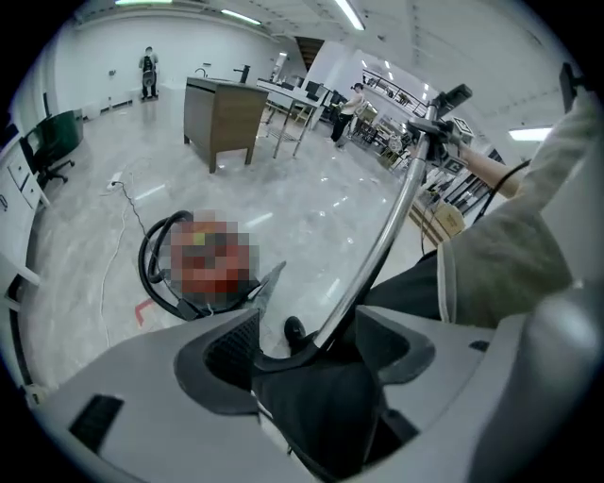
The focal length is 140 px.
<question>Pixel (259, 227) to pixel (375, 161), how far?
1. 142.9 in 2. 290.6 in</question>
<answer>1. 142.9 in</answer>
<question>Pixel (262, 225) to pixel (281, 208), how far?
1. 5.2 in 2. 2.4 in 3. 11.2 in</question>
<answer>3. 11.2 in</answer>
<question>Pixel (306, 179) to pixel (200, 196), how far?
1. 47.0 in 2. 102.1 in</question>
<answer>1. 47.0 in</answer>
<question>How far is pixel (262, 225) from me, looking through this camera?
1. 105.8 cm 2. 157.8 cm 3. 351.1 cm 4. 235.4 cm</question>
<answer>1. 105.8 cm</answer>
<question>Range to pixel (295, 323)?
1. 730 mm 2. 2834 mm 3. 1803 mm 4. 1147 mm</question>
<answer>1. 730 mm</answer>
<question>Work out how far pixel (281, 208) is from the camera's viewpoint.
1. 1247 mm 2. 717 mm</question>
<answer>1. 1247 mm</answer>
